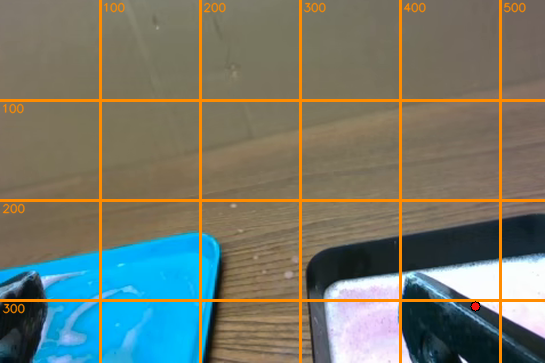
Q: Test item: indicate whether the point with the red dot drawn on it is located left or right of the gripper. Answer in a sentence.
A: To reach the point with the red dot drawn on it, the hand has to go right.
